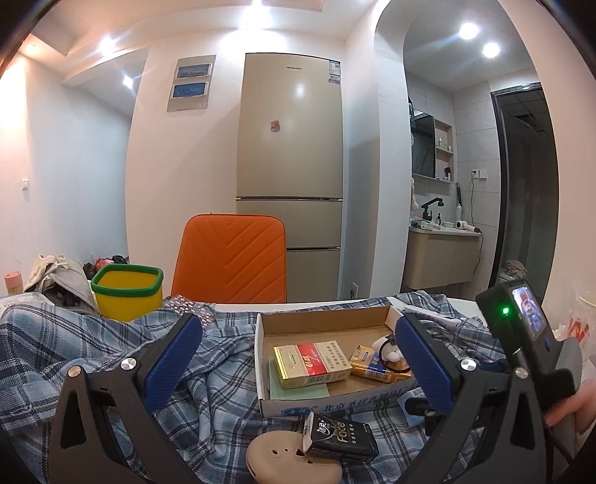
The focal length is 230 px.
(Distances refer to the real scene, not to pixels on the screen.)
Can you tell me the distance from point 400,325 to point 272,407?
0.162m

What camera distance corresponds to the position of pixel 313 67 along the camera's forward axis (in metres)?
0.940

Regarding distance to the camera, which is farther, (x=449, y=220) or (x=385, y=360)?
(x=449, y=220)

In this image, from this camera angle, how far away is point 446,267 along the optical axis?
1.424 m

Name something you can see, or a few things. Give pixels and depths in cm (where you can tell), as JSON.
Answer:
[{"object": "blue plaid shirt", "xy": [93, 343]}, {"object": "black hair tie", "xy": [389, 350]}, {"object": "orange chair", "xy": [233, 257], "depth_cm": 66.1}, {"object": "red-and-gold carton", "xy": [313, 367], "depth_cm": 24.7}, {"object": "gold pack", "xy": [369, 367], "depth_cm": 25.9}, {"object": "shallow cardboard box", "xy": [261, 357]}]

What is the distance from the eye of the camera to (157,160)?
133.7cm

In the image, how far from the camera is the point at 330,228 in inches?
44.73

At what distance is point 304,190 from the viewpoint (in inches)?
42.26

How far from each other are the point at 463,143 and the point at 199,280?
247.0 cm

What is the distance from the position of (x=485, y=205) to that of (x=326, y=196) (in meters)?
1.586

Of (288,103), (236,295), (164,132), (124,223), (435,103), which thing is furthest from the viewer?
(124,223)

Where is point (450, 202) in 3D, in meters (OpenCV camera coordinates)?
(1.489, -0.450, 1.825)

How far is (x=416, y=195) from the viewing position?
174.8 cm

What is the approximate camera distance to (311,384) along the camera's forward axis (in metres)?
0.241

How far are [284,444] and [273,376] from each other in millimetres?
113

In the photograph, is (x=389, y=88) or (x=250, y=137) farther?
(x=389, y=88)

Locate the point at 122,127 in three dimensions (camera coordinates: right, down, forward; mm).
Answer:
(-2543, -1758, 2241)

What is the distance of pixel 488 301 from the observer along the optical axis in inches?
4.88
